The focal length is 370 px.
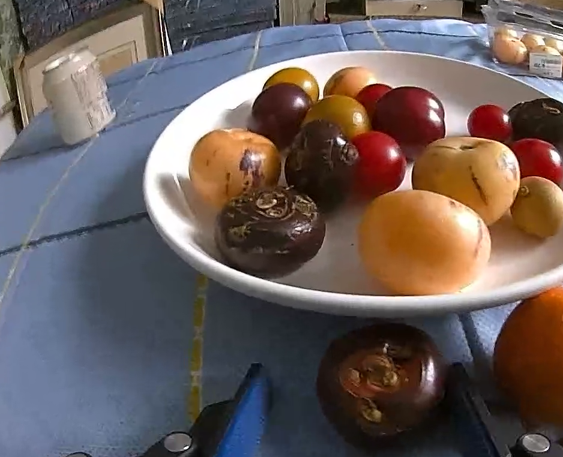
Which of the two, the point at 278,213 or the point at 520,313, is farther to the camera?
the point at 278,213

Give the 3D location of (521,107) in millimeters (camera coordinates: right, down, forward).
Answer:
(144, -83, 188)

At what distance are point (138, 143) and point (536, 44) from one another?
1.440 feet

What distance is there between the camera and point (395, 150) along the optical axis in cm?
16.0

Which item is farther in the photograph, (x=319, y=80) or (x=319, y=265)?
(x=319, y=80)

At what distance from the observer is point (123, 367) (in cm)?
14.1

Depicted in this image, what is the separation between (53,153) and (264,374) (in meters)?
0.349

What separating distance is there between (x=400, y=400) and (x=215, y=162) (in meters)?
0.118

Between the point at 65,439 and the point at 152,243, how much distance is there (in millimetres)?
110

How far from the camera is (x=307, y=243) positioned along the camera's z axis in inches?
5.40

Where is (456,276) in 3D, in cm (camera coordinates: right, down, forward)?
(5.0, 1.3, 9.7)

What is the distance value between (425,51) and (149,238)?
1.171 ft

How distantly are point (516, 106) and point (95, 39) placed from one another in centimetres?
130.3

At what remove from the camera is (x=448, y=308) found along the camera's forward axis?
0.091 metres

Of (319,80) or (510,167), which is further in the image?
(319,80)

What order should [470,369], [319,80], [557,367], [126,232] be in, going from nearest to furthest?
[557,367], [470,369], [126,232], [319,80]

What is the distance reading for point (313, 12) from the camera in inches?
44.55

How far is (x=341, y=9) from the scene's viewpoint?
1.174 metres

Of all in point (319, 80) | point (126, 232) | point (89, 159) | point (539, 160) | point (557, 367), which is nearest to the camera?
point (557, 367)

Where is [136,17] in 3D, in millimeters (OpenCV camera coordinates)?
(-511, -699, 1015)

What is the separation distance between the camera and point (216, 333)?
145 millimetres

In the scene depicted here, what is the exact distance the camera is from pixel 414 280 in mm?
102

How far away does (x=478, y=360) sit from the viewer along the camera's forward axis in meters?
0.113
